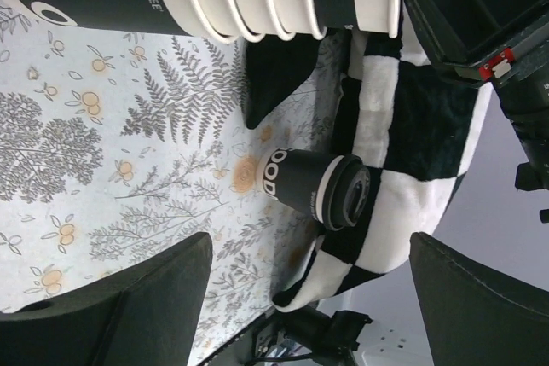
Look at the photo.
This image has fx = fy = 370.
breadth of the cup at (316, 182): 0.070 m.
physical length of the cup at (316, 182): 0.135 m.
